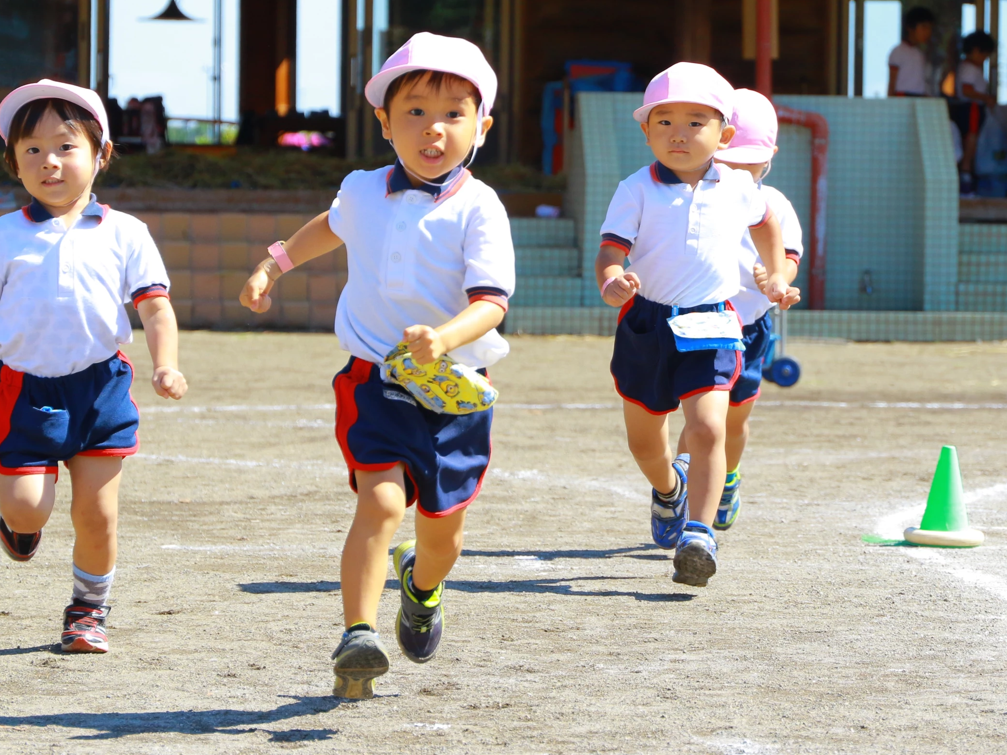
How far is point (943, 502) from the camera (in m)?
10.398
